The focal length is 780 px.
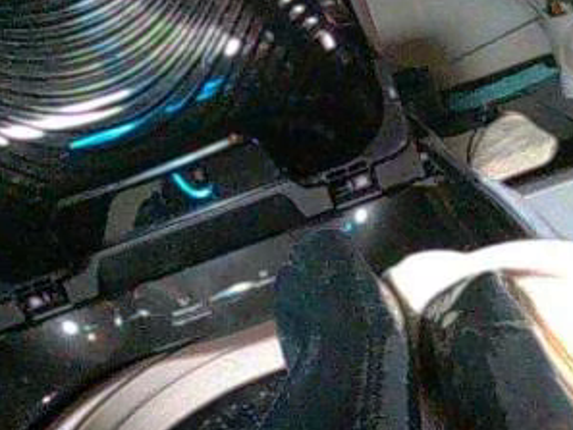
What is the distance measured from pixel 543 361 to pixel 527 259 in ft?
0.08

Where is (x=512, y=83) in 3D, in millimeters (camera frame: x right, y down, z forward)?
(368, -214, 1260)

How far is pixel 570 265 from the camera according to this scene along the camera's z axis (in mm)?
94

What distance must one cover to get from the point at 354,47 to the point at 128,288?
1.047ft

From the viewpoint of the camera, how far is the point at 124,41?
0.68 metres

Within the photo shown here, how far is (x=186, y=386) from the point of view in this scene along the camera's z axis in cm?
82.5

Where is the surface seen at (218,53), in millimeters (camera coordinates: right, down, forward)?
(-57, -138, 682)

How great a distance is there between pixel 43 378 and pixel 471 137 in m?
0.66

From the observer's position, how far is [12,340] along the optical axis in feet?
2.54

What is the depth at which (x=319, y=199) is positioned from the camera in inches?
29.24

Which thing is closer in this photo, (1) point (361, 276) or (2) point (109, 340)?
(1) point (361, 276)

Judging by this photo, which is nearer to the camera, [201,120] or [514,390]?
[514,390]

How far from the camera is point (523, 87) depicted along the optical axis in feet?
3.98

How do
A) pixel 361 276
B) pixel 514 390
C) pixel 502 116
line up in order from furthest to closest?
pixel 502 116 > pixel 361 276 > pixel 514 390

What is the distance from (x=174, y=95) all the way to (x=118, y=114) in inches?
2.03

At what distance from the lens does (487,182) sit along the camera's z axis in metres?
0.64

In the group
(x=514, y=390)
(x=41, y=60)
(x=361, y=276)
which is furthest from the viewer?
(x=41, y=60)

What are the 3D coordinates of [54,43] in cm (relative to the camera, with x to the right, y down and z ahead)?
(-19.6, -14.5, 68.9)

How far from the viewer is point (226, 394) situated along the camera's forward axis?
83.8 cm

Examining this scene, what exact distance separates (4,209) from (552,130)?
2.210ft

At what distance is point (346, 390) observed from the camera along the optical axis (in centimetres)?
6.8

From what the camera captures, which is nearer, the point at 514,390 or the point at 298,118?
the point at 514,390

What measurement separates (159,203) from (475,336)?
27.71 inches
